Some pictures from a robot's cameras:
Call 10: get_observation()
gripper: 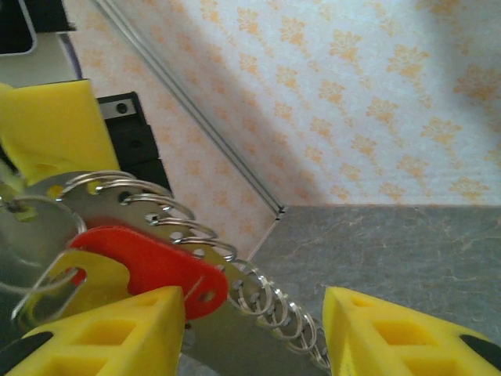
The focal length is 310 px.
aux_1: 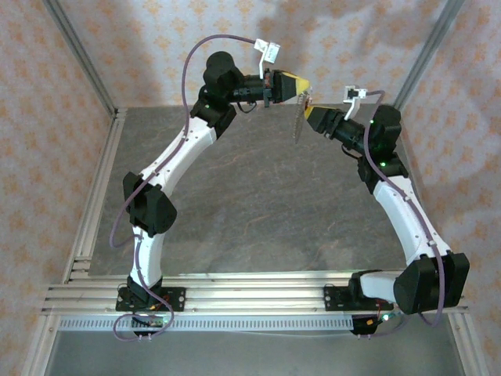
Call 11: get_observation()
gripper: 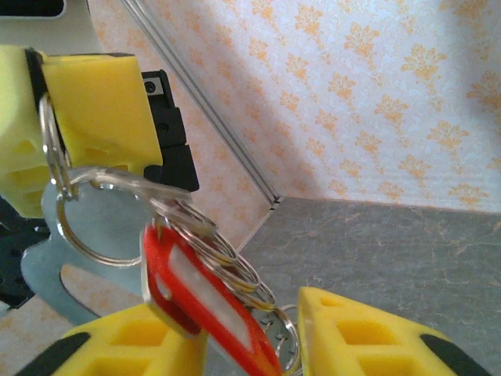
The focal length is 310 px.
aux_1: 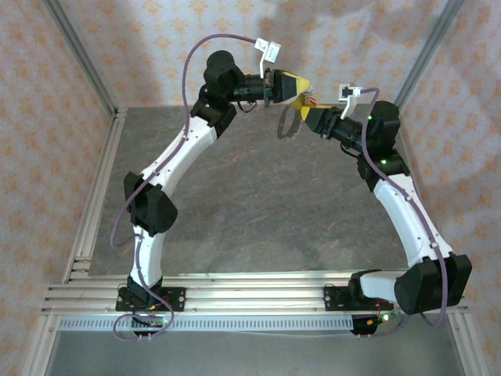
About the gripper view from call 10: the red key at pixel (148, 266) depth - 8.6 cm
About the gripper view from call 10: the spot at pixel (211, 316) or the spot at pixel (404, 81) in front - the spot at pixel (211, 316)
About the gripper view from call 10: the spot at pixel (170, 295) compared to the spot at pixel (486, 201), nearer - the spot at pixel (170, 295)
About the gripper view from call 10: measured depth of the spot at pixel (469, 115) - 42.5 cm
